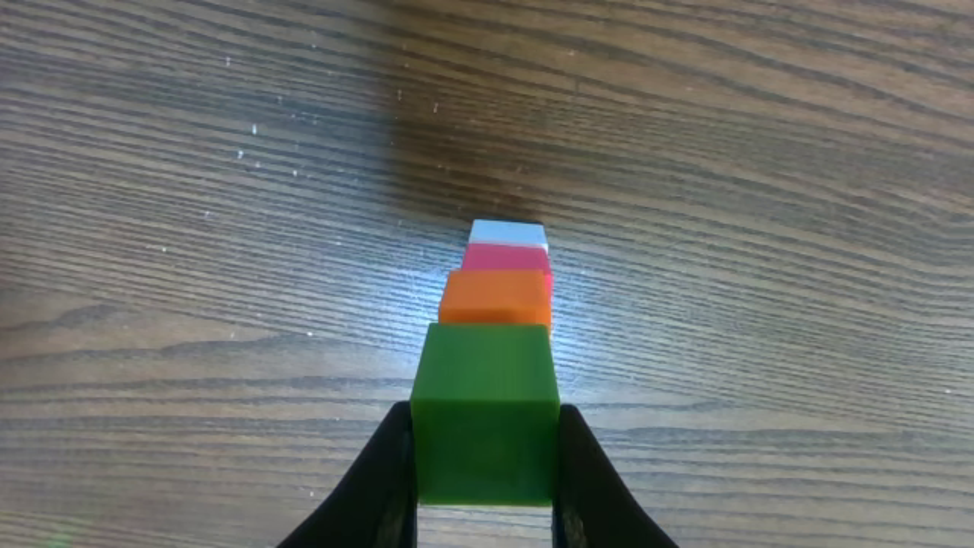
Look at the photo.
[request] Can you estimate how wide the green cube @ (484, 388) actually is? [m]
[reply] Around 0.025 m
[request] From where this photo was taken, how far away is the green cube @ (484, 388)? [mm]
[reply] Around 88 mm
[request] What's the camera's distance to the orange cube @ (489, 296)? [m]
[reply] Around 0.120 m
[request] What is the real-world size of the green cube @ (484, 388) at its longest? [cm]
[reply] Around 3.5 cm
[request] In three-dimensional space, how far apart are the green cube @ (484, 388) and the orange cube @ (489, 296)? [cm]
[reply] Around 3.6 cm
